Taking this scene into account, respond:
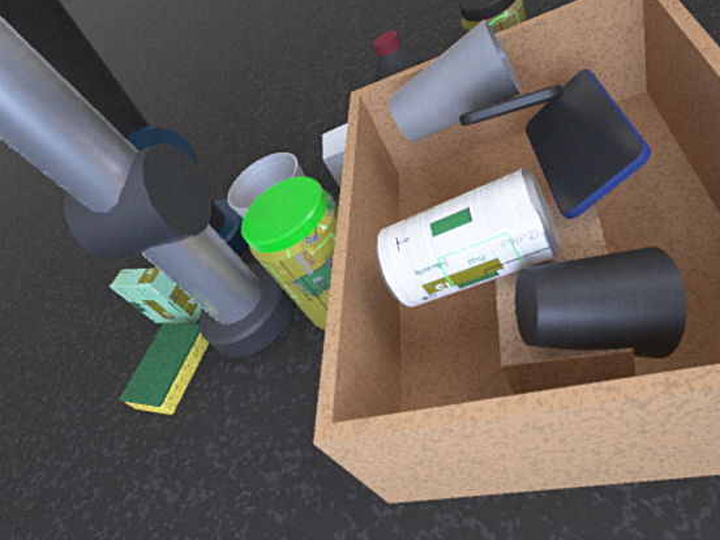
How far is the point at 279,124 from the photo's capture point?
0.871m

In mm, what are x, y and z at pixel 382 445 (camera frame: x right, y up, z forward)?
(14, -105, 301)

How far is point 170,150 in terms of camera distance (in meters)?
0.445

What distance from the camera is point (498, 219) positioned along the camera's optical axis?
338 mm

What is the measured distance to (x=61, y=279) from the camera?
0.860m

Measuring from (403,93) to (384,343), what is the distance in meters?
0.239

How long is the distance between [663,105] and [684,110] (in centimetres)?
6.1

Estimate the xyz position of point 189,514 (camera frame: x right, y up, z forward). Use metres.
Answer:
(-0.154, -0.222, 0.455)

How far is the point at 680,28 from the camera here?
39.9cm

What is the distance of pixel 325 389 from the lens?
326 mm

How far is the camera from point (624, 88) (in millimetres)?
537

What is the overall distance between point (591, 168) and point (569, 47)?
0.652 ft

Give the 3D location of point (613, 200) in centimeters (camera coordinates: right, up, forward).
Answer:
(23.2, 6.4, 47.0)

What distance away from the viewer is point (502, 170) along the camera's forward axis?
21.97 inches

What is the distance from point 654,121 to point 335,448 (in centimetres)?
44.6

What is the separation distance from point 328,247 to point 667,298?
0.254 m

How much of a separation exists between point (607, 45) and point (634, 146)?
0.212m

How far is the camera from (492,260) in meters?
0.349
